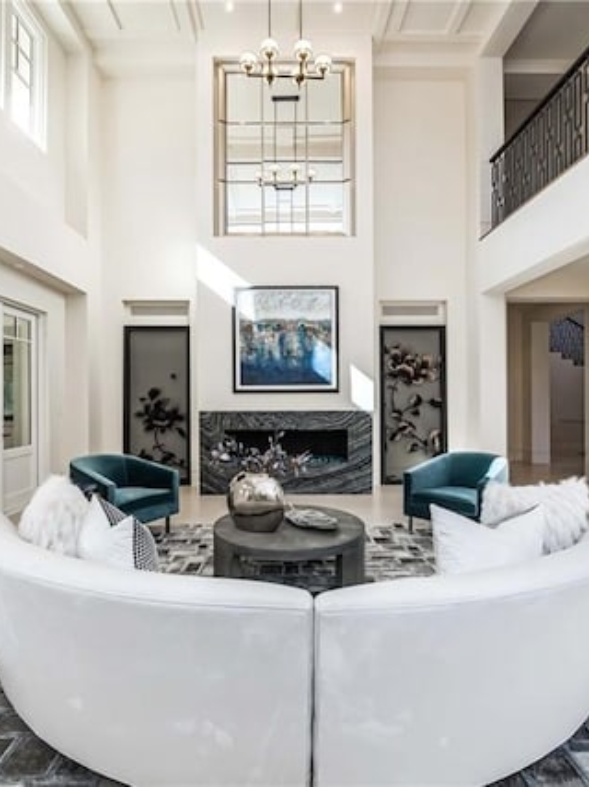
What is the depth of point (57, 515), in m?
2.268
